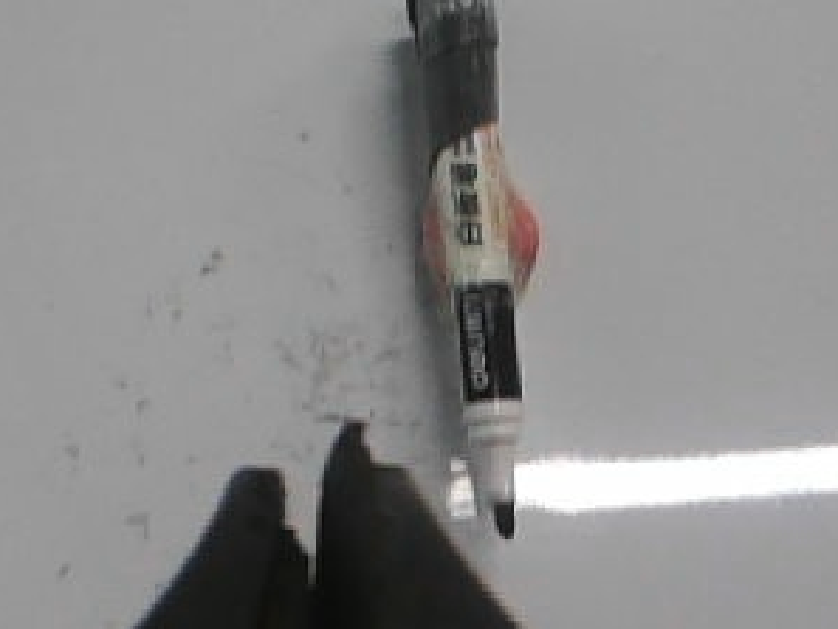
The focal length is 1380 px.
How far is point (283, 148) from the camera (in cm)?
36.5
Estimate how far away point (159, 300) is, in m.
0.356
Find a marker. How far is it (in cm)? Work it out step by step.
Location: (478, 215)
Endpoints: (430, 260), (538, 239)
Size in the image = sqrt((538 - 430)**2 + (260 - 239)**2) = 110 px
True size ~ 2.8 cm
Depth = focal length * true size / size in the image = 1380 * 2.8 / 110 = 35.1 cm
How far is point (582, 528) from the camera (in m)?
0.341
